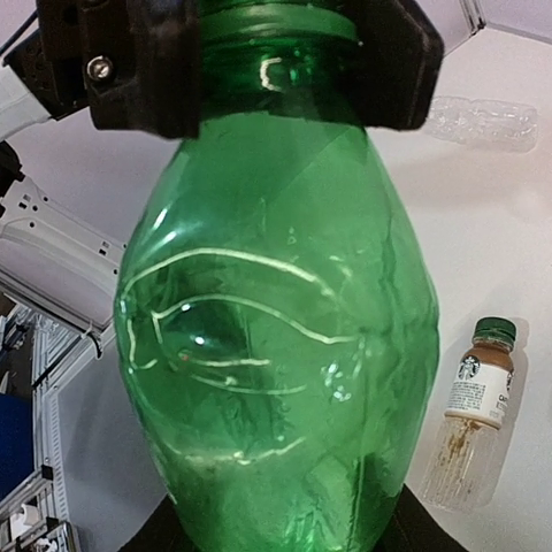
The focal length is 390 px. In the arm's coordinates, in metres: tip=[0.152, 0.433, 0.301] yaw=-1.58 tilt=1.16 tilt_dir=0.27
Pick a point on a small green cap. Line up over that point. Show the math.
Small green cap: pixel (496, 328)
Going straight down, the gripper lands at: (449, 495)
Gap right in the picture ≈ 0.068 m
Gap up in the picture ≈ 0.135 m
Picture right, in the arm's axes = (cos(yaw), sin(yaw)) = (cos(-1.58), sin(-1.58)) = (-0.009, -1.000)
Picture up, in the arm's axes = (-sin(yaw), cos(yaw)) = (1.000, -0.009)
Move = gap right * picture right + gap up * picture up = 0.068 * (-0.009, -1.000) + 0.135 * (1.000, -0.009) = (0.134, -0.069) m
New position = tip + move = (0.152, 0.433) + (0.134, -0.069) = (0.286, 0.364) m
Distance to move = sqrt(0.134^2 + (-0.069)^2) = 0.151 m
Lined up to begin with (within 0.02 m)? 0.151 >= 0.02, so no
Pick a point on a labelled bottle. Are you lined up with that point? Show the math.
Labelled bottle: pixel (458, 472)
Going straight down, the gripper lands at: (449, 495)
Gap right in the picture ≈ 0.010 m
Gap up in the picture ≈ 0.018 m
Picture right, in the arm's axes = (cos(yaw), sin(yaw)) = (cos(-1.58), sin(-1.58)) = (-0.009, -1.000)
Picture up, in the arm's axes = (-sin(yaw), cos(yaw)) = (1.000, -0.009)
Move = gap right * picture right + gap up * picture up = 0.010 * (-0.009, -1.000) + 0.018 * (1.000, -0.009) = (0.018, -0.010) m
New position = tip + move = (0.152, 0.433) + (0.018, -0.010) = (0.170, 0.423) m
Distance to move = sqrt(0.018^2 + (-0.010)^2) = 0.021 m
Lined up (within 0.02 m)? 0.021 >= 0.02, so no
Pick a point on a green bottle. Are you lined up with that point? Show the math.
Green bottle: pixel (276, 315)
Going straight down, the gripper lands at: (449, 495)
Gap right in the picture ≈ 0.034 m (measured in the arm's xy plane; from this camera angle, the point appears left of the landing spot)
Gap up in the picture ≈ 0.010 m
Picture right, in the arm's axes = (cos(yaw), sin(yaw)) = (cos(-1.58), sin(-1.58)) = (-0.009, -1.000)
Picture up, in the arm's axes = (-sin(yaw), cos(yaw)) = (1.000, -0.009)
Move = gap right * picture right + gap up * picture up = 0.034 * (-0.009, -1.000) + 0.010 * (1.000, -0.009) = (0.010, -0.034) m
New position = tip + move = (0.152, 0.433) + (0.010, -0.034) = (0.162, 0.399) m
Distance to move = sqrt(0.010^2 + (-0.034)^2) = 0.035 m
Lined up (within 0.02 m)? 0.035 >= 0.02, so no
